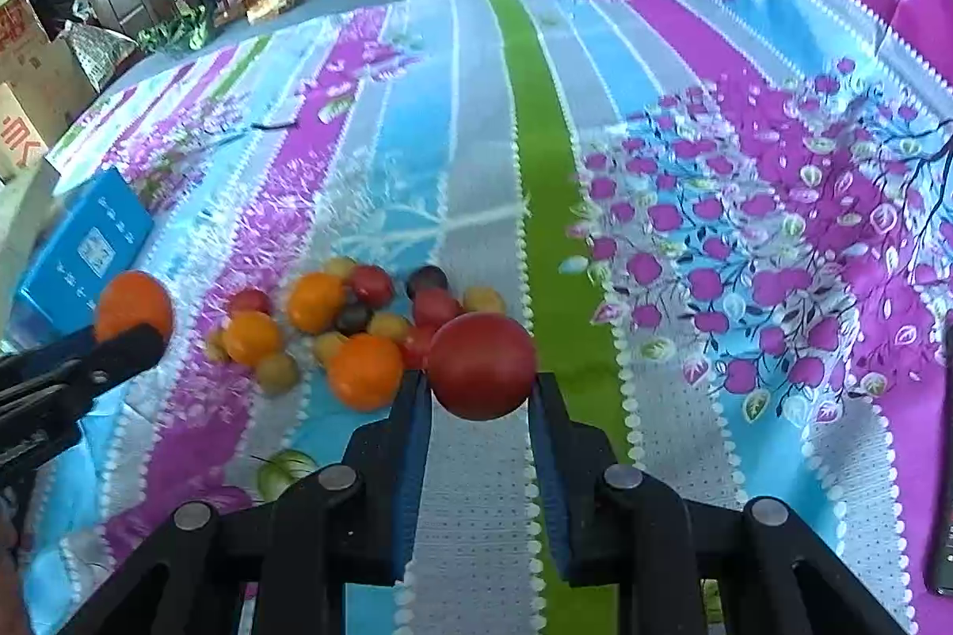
need width of the red tomato at pixel (482, 359)
(Unit: inches) Round it.

1 in

Give the 3D distance separating the blue box at pixel (99, 237) and the red tomato at pixel (482, 359).
1. 25 in
2. 17 in
3. 37 in

2

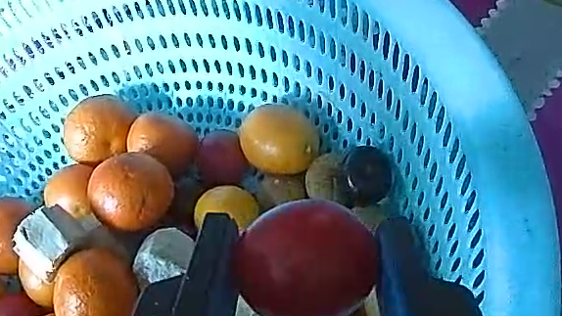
need width of the glossy red round fruit at pixel (304, 261)
(Unit: inches) Round it.

1 in

